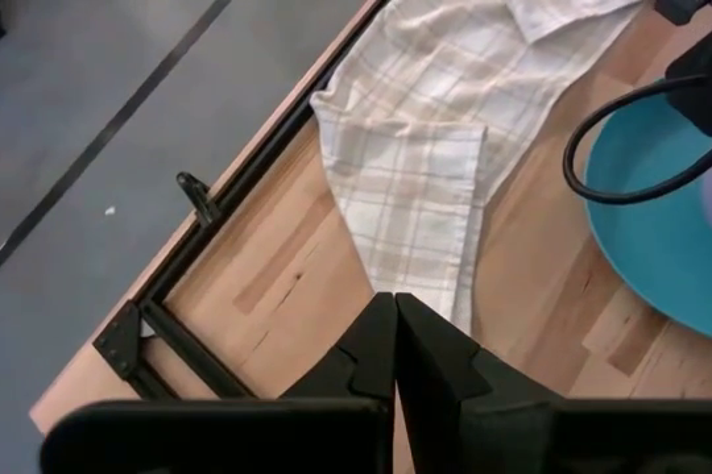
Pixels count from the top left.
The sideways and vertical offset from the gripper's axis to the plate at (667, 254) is 254 mm to the right and 81 mm down.
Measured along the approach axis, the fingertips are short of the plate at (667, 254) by 244 mm.
